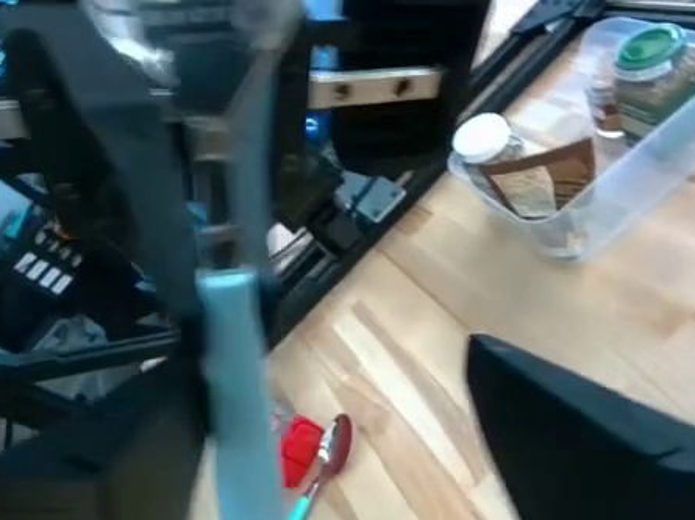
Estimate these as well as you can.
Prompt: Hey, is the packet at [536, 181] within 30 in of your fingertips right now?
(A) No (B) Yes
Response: B

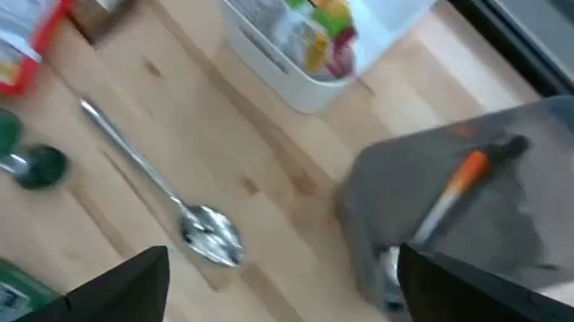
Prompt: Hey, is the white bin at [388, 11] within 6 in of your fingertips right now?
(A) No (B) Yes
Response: A

